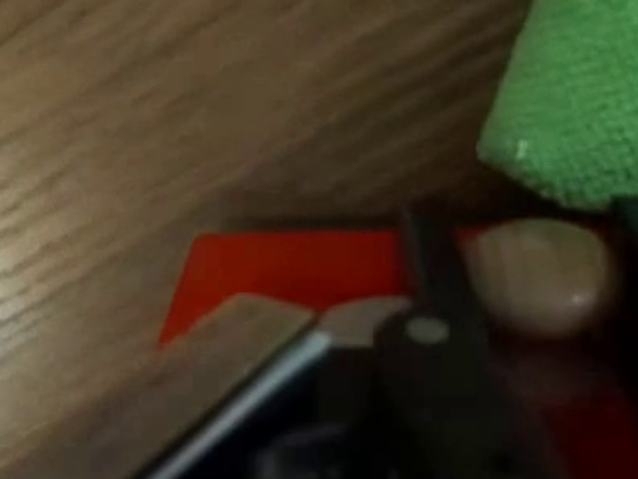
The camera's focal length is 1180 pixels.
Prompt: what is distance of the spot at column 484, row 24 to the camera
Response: 204mm

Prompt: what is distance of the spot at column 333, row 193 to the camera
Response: 224mm

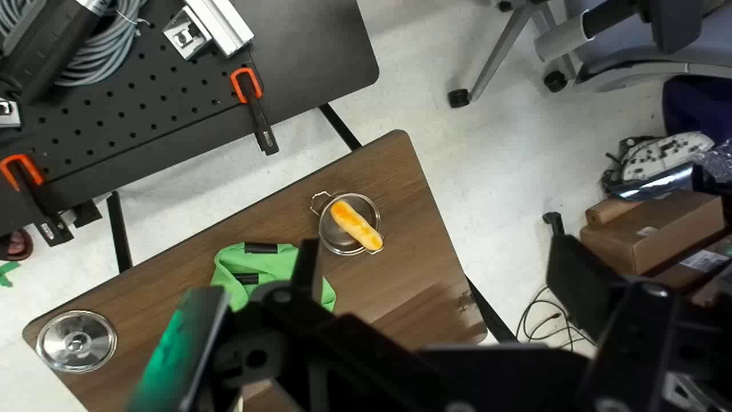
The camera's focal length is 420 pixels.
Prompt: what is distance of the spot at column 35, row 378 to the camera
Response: 1246mm

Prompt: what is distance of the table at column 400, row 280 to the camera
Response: 726mm

